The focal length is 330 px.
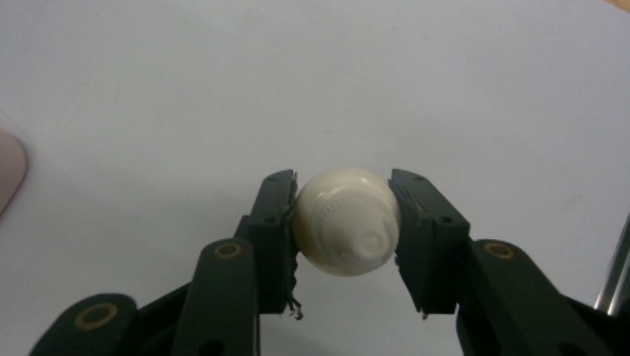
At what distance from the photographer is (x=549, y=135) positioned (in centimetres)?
19.7

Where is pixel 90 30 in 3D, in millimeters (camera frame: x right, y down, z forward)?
(-127, -83, 182)

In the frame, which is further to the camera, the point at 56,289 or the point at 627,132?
the point at 627,132

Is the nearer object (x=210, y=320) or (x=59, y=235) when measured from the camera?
(x=210, y=320)

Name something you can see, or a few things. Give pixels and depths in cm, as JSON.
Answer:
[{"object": "small round white bottle", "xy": [346, 222], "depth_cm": 8.0}]

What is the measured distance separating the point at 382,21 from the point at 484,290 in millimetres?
177

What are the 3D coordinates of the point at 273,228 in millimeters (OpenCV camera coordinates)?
(-10, 12, 75)

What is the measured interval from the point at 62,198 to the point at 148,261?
2.26 inches

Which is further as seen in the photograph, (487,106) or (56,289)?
(487,106)

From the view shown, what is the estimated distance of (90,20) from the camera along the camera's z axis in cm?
18.3

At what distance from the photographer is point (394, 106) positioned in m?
0.19

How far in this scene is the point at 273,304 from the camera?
76mm

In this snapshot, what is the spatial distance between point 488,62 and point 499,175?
70 mm

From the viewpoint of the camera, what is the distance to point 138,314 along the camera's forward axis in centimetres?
5.8

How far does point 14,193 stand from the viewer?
0.559 feet

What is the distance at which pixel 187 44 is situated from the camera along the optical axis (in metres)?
0.19

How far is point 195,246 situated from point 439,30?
7.52 inches

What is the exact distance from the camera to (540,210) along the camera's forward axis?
0.19 m
